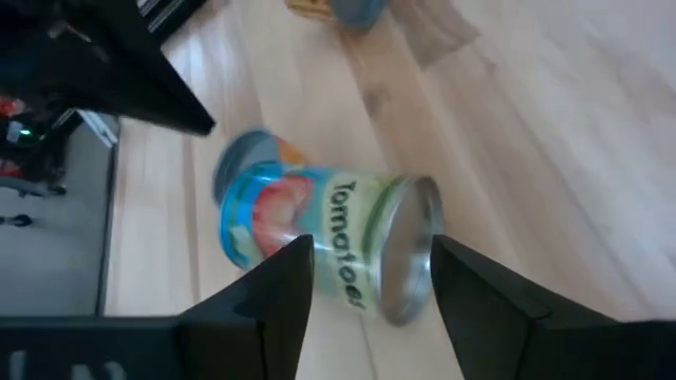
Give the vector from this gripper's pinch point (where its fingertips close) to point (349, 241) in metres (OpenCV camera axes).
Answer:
(-0.008, 0.000, 0.023)

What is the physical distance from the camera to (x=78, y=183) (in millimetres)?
458

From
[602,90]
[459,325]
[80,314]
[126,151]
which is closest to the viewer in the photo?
[459,325]

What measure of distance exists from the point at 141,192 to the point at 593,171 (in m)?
0.396

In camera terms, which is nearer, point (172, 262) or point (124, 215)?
point (172, 262)

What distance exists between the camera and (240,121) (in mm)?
314

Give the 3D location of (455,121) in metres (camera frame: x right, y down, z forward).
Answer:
(0.065, -0.042, 0.199)

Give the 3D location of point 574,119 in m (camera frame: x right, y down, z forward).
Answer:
(0.112, -0.036, 0.166)

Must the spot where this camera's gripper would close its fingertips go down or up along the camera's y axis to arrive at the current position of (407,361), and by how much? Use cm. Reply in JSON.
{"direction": "down", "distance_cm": 6.6}

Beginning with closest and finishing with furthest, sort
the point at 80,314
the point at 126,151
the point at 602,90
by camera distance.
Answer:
the point at 602,90 < the point at 80,314 < the point at 126,151

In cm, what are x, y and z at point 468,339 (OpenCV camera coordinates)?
(3.0, 3.4, 8.1)

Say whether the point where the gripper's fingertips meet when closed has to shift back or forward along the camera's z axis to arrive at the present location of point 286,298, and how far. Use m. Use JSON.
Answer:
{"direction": "back", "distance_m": 0.037}

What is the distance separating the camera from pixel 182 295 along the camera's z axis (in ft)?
0.929

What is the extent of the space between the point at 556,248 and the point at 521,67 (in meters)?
0.100

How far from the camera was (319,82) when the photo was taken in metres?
0.272

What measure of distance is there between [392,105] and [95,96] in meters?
0.163

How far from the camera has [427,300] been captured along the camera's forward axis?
6.96 inches

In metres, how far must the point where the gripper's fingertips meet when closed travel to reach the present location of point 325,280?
0.042

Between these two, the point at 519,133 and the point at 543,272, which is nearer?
the point at 543,272

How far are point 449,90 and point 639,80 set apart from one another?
8.8 centimetres

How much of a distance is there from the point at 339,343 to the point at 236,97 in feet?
0.798

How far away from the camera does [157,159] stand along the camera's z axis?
0.373 m

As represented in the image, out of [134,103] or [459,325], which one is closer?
[459,325]

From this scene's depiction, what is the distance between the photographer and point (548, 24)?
0.187 metres

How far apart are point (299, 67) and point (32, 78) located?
18.8cm

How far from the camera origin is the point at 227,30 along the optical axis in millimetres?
380

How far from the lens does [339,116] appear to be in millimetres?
249
